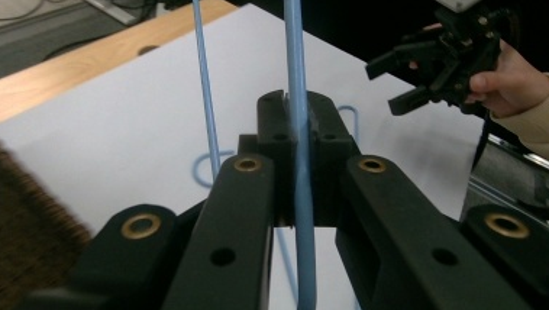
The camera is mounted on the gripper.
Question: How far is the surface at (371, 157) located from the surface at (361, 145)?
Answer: Around 37.4 cm, point to point.

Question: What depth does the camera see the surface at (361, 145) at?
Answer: Close to 44.5 cm.

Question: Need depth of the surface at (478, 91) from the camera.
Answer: Somewhere near 33.6 cm.

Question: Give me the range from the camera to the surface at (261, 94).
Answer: 47.4 cm, roughly.

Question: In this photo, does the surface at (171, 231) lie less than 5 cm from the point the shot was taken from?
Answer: Nope.

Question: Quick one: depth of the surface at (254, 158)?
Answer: Close to 8.4 cm.

